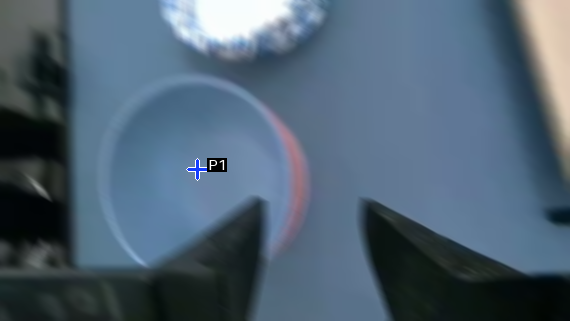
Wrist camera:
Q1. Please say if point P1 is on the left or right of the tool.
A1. left

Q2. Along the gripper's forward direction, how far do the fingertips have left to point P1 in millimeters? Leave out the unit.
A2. 180

